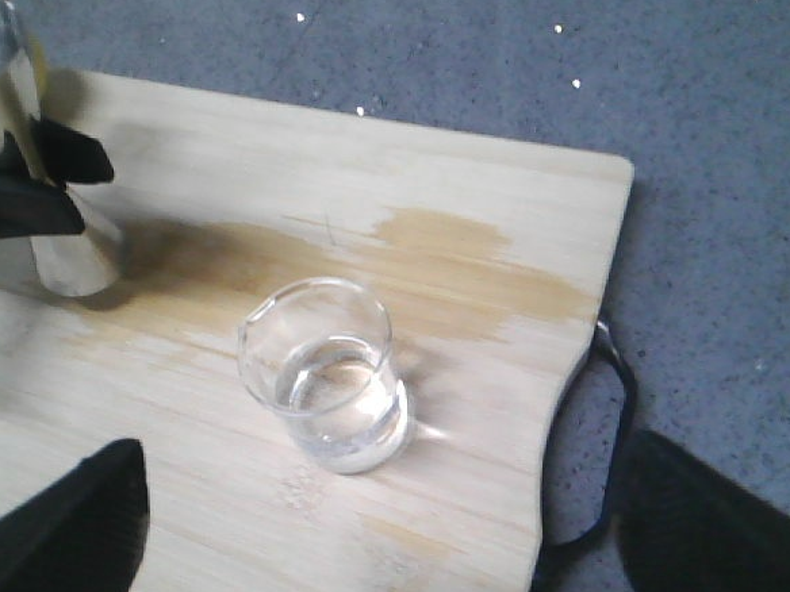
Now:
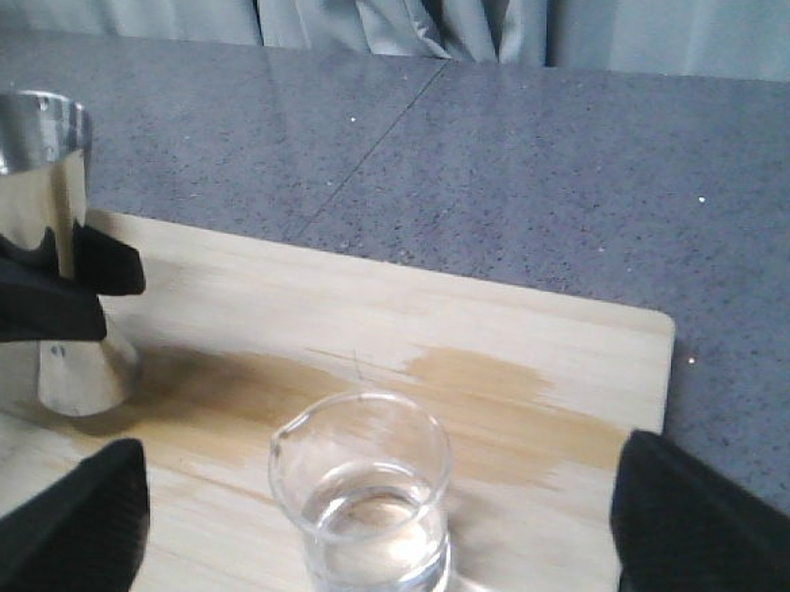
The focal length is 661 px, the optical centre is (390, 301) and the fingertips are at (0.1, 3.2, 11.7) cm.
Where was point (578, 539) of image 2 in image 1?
[520, 386]
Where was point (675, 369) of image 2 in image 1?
[632, 215]
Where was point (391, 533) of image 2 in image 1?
[354, 394]
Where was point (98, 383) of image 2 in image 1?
[90, 266]
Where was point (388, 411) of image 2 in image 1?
[340, 295]
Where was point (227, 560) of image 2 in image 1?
[224, 417]
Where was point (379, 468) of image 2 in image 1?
[338, 341]
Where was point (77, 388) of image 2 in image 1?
[73, 273]
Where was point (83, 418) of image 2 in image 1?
[84, 297]
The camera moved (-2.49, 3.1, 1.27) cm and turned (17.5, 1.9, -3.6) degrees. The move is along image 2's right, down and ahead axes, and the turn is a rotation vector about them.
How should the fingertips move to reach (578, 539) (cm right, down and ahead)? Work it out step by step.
In image 1: (520, 386)
Lens distortion: small
With the camera's turn undone = (520, 386) rotated by (-17.5, -1.9, 3.6) degrees = (496, 614)
Disparity in x = 496 - 578 = -82 px
Pixels from centre = 496 - 390 = 106 px
Depth = (focal length * move right - pixels from centre * move ahead) / disparity = (661 * (-2.49) - 106 * 1.27) / (-82) = (-1645.89 - 134.62) / (-82) = -1780.51 / (-82) = 21.7 cm
Right of the camera = (x - centre x) * depth / focal length = (578 - 390) * 21.7 / 661 = 6.2 cm
Down from the camera = (y - centre y) * depth / focal length = (539 - 301) * 21.7 / 661 = 7.8 cm
Offset = (right, down, depth) - fingertips = (6.2, 7.8, 21.7) - (0.1, 3.2, 11.7) = (6.1, 4.6, 10.0) cm
If I closed now, would that point be between the fingertips? no
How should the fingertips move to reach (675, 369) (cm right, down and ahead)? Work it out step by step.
In image 1: (632, 215)
Lens distortion: small
With the camera's turn undone = (632, 215) rotated by (-17.5, -1.9, 3.6) degrees = (608, 433)
Disparity in x = 608 - 675 = -67 px
Pixels from centre = 608 - 390 = 218 px
Depth = (focal length * move right - pixels from centre * move ahead) / disparity = (661 * (-2.49) - 218 * 1.27) / (-67) = (-1645.89 - 276.86) / (-67) = -1922.75 / (-67) = 28.7 cm
Right of the camera = (x - centre x) * depth / focal length = (675 - 390) * 28.7 / 661 = 12.4 cm
Down from the camera = (y - centre y) * depth / focal length = (369 - 301) * 28.7 / 661 = 3.0 cm
Offset = (right, down, depth) - fingertips = (12.4, 3.0, 28.7) - (0.1, 3.2, 11.7) = (12.3, -0.2, 17.0) cm
If I closed now, would that point be between the fingertips? no
